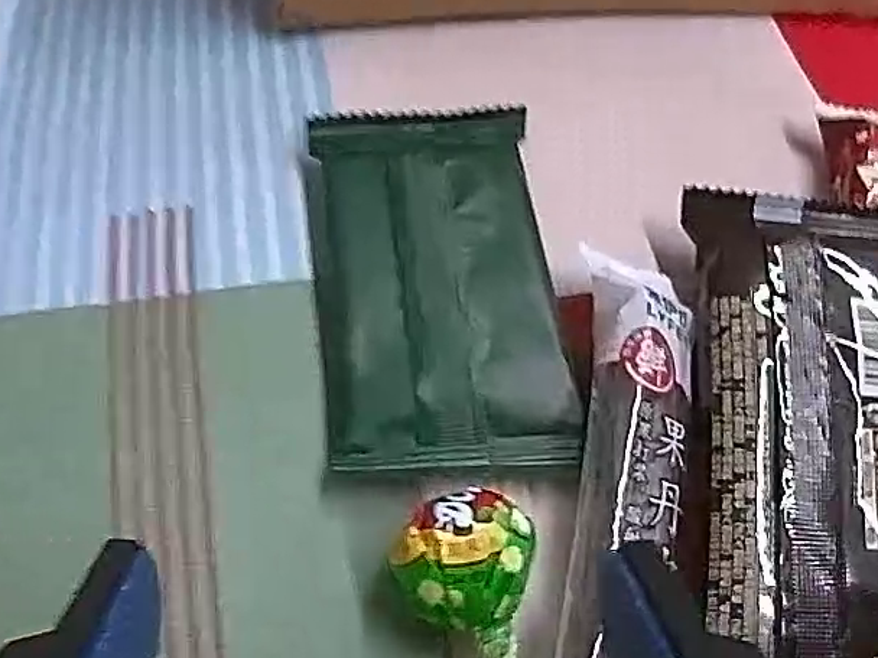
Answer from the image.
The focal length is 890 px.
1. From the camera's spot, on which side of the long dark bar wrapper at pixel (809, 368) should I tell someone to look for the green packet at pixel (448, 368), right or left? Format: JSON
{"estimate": "left"}
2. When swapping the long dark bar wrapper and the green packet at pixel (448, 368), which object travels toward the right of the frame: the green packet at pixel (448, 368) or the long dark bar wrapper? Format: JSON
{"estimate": "the green packet"}
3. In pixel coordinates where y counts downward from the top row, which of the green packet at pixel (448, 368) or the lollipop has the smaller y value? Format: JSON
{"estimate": "the green packet"}
